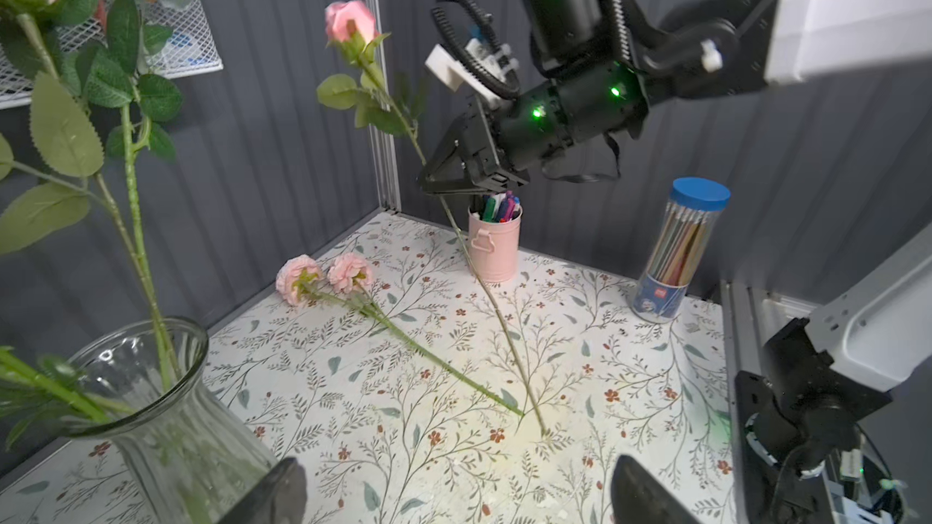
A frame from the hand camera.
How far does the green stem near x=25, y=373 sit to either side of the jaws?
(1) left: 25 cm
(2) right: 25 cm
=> (1)
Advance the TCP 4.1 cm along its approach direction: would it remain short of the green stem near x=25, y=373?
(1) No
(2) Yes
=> (2)
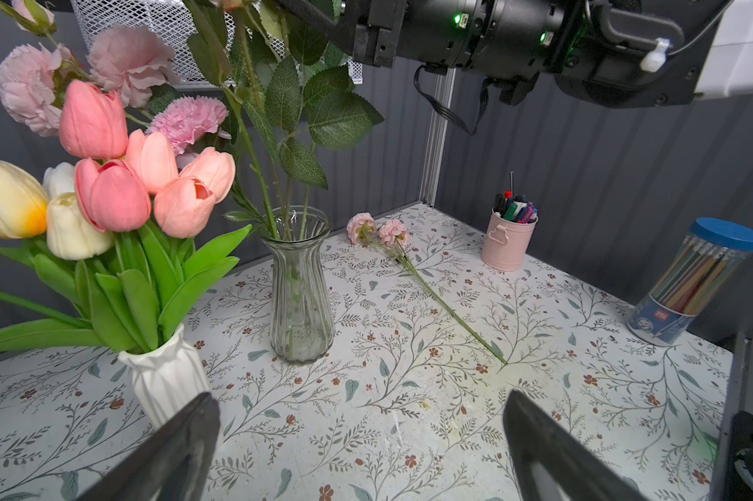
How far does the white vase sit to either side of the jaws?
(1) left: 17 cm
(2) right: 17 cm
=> (1)
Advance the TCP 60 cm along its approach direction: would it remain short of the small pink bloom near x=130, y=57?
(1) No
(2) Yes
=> (1)
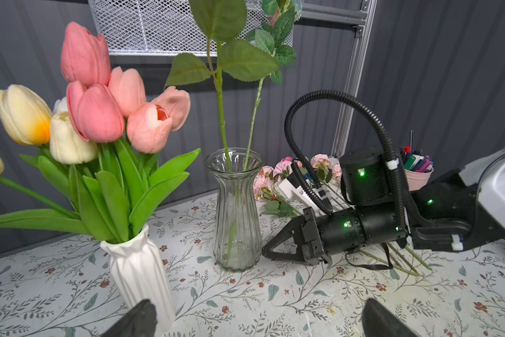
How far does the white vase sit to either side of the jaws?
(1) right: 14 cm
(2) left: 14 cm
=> (2)
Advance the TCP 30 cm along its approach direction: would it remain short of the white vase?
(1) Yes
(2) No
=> (2)
